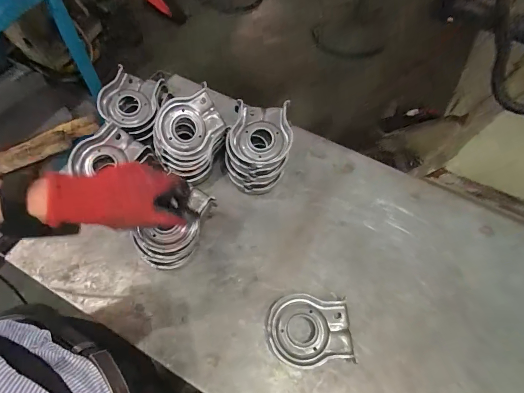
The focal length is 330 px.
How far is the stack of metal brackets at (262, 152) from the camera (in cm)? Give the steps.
Edges: (258, 107), (258, 194)
Real size ≈ 16.0 cm
Size in the image = 194 - 107 = 87 px
Depth = focal length · real size / size in the image = 330 · 16.0 / 87 = 60.7 cm
